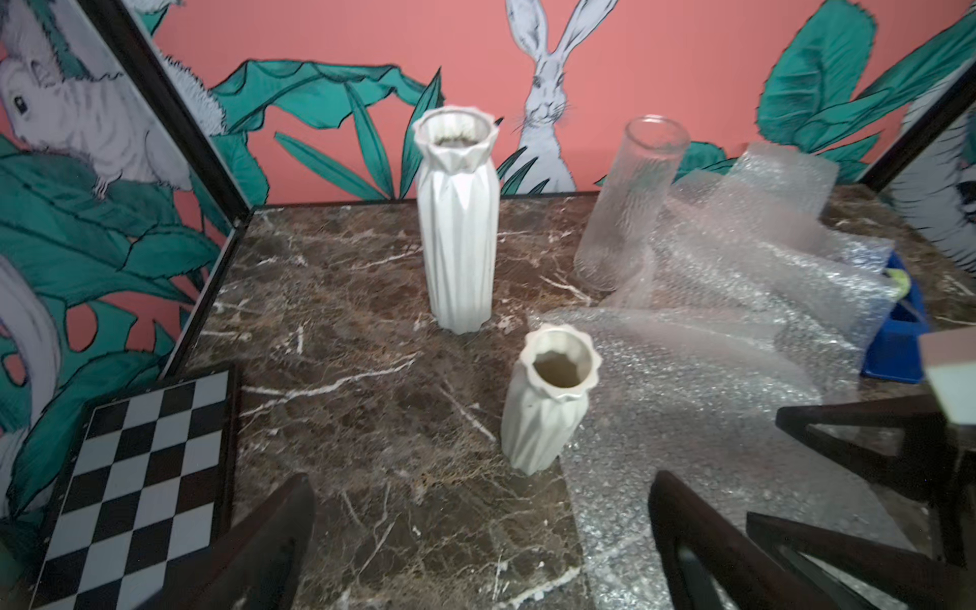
<question>Which of the short white ribbed vase at (549, 407) or the tall white ribbed vase at (456, 221) survives longer if the picture is cropped upward from its bottom? Format: JSON</question>
<answer>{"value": "the tall white ribbed vase"}</answer>
<question>Which way should the checkerboard at (143, 476) slide to reach the nearer side edge of the photo, right or left? Format: JSON</question>
<answer>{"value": "left"}</answer>
